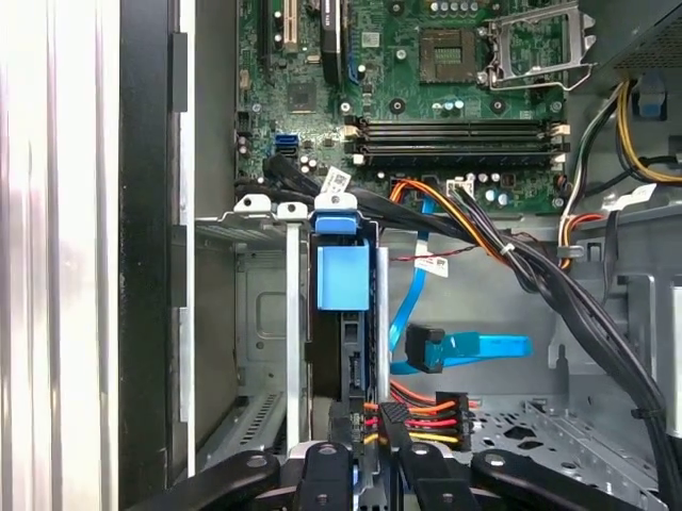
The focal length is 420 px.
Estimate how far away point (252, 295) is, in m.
0.328
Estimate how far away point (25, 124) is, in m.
0.339
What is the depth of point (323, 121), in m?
0.316
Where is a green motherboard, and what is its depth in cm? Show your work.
Location: (416, 58)
Opposite edges: (239, 106), (563, 106)
Size in the image = 563 − 239 = 324 px
Physical size ≈ 24.2 cm
Depth = focal length × physical size / size in the image = 420 × 24.2 / 324 = 31.4 cm
